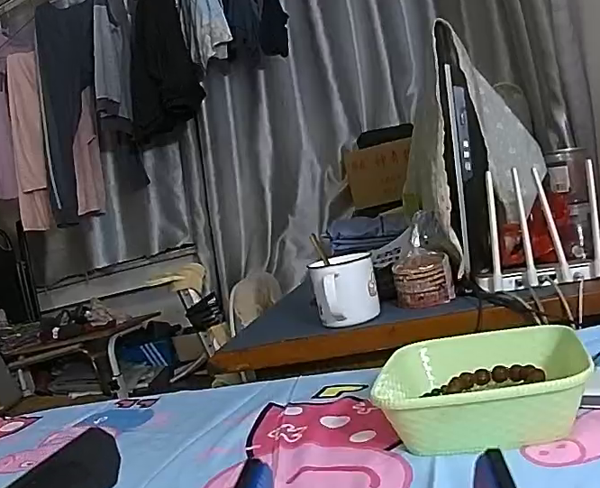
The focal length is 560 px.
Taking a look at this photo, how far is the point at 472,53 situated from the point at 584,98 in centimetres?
107.1

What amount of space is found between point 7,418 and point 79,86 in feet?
4.804

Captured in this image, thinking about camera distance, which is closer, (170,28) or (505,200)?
(505,200)

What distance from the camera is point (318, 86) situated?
2.027m

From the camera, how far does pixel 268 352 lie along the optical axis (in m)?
0.743

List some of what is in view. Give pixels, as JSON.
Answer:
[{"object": "bead bracelet", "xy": [488, 378]}]

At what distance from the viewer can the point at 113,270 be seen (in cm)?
221.5

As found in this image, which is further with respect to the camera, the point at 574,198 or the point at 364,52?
the point at 364,52

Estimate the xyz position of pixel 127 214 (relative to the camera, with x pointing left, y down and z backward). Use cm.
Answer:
(71.0, -13.6, -220.2)

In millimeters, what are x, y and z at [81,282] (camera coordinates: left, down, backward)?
(946, 140, -2256)

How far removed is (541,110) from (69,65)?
1.602 meters

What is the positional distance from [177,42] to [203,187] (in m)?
0.564

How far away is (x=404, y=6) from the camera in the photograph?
6.412 feet

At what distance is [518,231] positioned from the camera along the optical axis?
29.87 inches

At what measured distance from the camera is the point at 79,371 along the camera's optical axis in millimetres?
1926

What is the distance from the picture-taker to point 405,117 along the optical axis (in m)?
2.023

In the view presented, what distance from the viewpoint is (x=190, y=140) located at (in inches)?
80.72

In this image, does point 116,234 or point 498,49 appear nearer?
point 498,49
